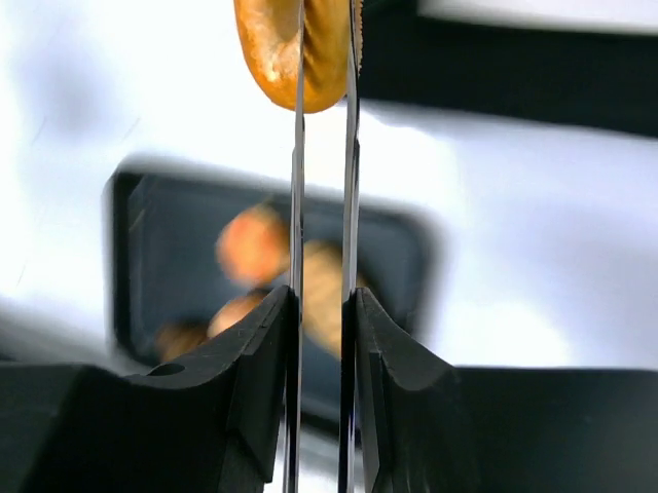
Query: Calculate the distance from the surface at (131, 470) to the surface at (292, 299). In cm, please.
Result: around 9.7 centimetres
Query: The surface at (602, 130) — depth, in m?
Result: around 0.287 metres
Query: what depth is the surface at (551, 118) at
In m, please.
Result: around 0.286 metres
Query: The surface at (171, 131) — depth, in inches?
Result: around 16.0 inches
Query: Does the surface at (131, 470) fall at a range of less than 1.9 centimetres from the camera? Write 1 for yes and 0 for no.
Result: 0
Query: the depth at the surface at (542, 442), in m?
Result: around 0.030 metres
